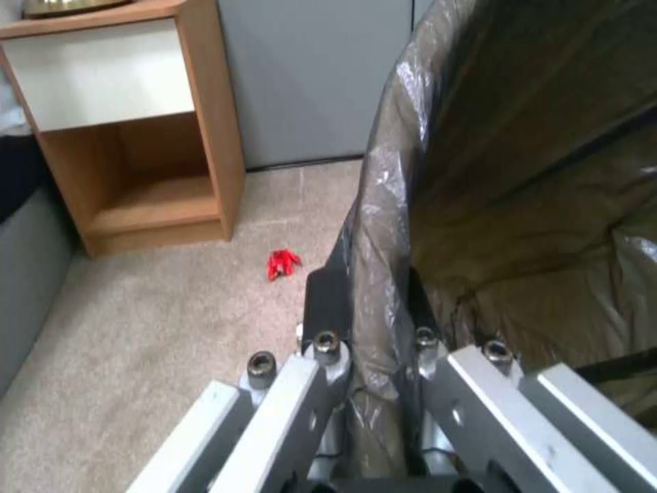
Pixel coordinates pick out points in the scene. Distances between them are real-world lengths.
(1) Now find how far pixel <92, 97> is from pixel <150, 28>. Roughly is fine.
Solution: 191 mm
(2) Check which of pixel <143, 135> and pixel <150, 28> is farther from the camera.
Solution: Pixel <143, 135>
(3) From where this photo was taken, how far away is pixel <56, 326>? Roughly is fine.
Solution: 779 mm
